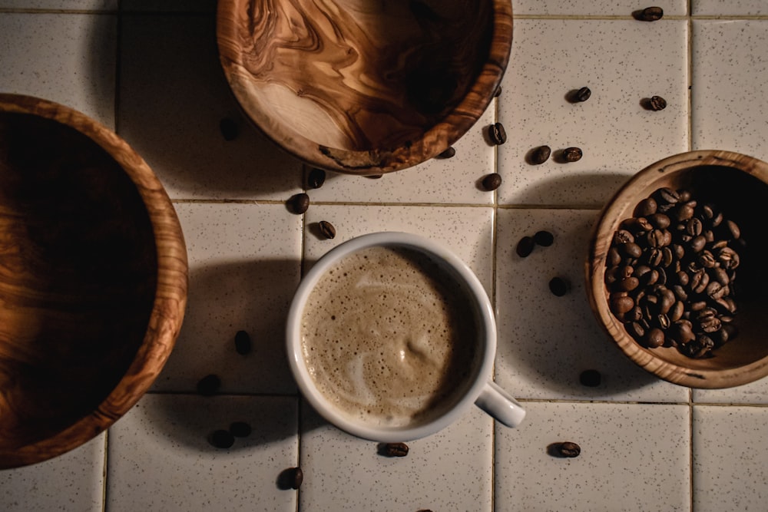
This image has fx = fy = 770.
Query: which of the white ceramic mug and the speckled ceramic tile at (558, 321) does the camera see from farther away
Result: The speckled ceramic tile.
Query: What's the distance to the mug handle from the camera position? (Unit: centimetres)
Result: 36.5 cm.
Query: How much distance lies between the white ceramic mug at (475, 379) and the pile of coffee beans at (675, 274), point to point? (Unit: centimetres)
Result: 12.6 cm.
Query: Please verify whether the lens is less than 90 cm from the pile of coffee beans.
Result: Yes.
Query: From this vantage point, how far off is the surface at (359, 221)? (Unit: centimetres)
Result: 42.2 cm.
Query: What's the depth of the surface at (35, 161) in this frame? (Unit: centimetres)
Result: 39.4 cm.
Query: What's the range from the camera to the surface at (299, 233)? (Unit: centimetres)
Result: 42.4 cm.
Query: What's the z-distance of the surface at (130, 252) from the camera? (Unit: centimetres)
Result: 38.9 cm.
